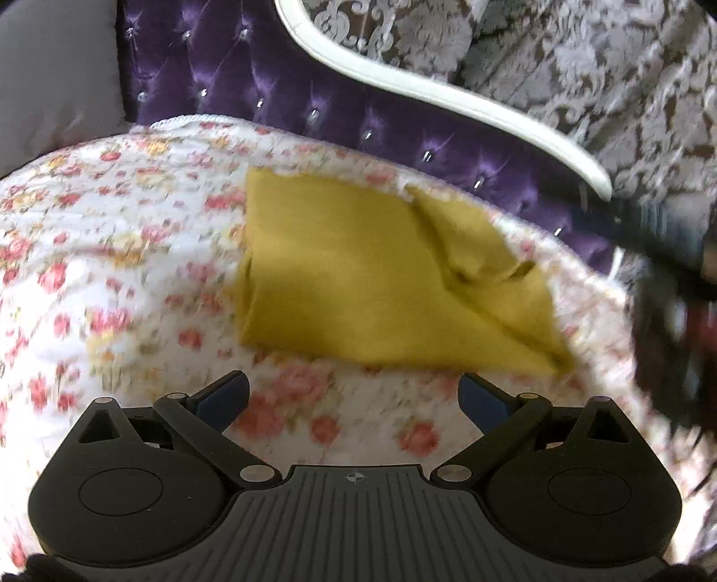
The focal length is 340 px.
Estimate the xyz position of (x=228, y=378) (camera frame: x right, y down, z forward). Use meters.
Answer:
(-0.047, 0.030, 0.119)

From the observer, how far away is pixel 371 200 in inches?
13.64

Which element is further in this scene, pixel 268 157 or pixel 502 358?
pixel 268 157

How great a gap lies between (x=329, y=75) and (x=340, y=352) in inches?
17.95

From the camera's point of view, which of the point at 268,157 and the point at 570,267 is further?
the point at 570,267

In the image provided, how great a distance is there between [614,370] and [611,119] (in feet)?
1.58

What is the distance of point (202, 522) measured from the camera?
0.143ft

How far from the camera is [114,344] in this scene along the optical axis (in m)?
0.14

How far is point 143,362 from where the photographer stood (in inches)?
5.57

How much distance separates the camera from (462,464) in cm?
6.3

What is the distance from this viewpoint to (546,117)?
17.63 inches

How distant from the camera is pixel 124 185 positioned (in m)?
0.25

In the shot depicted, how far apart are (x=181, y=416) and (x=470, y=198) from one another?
1.675 feet

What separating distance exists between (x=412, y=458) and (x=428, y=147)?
1.490ft

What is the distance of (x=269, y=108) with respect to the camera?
0.45 meters

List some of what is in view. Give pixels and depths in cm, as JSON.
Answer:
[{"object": "folded mustard-yellow garment", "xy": [359, 273], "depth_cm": 25.3}, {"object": "floral quilt", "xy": [112, 233], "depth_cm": 20.2}, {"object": "purple tufted headboard", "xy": [278, 108], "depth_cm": 45.4}]

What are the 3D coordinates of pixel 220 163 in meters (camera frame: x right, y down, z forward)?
(-0.151, -0.155, 0.337)
